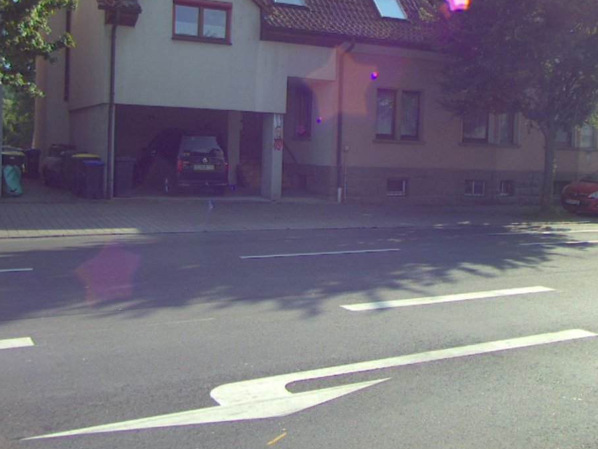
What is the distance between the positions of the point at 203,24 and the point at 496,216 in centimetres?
938

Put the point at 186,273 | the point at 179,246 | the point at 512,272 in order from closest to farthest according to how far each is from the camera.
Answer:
the point at 186,273, the point at 512,272, the point at 179,246

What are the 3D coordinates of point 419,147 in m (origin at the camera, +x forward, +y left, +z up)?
(21.22, -3.85, 2.41)

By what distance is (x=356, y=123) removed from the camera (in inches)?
787

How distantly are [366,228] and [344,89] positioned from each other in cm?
685

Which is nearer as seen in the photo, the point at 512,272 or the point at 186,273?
the point at 186,273

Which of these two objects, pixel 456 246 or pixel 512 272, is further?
pixel 456 246

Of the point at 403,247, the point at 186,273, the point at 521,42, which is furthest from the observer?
the point at 521,42

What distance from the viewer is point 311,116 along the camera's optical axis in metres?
20.4

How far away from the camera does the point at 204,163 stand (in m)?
18.2

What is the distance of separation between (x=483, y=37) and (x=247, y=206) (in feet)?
25.0

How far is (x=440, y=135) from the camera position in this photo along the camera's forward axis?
70.8 feet

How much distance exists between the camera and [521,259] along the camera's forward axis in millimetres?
10473

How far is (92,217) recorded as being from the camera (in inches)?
533

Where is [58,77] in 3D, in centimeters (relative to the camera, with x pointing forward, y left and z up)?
(2075, 795, 464)

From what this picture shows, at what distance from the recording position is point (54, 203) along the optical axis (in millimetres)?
15070

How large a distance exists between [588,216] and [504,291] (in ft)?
42.9

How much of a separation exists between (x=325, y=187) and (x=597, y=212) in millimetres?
8231

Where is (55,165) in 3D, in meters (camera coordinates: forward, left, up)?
(18.80, 7.20, 1.65)

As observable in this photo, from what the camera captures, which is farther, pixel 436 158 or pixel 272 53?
pixel 436 158

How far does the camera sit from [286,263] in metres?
9.20

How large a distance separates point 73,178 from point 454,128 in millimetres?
12304

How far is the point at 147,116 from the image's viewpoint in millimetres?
22293
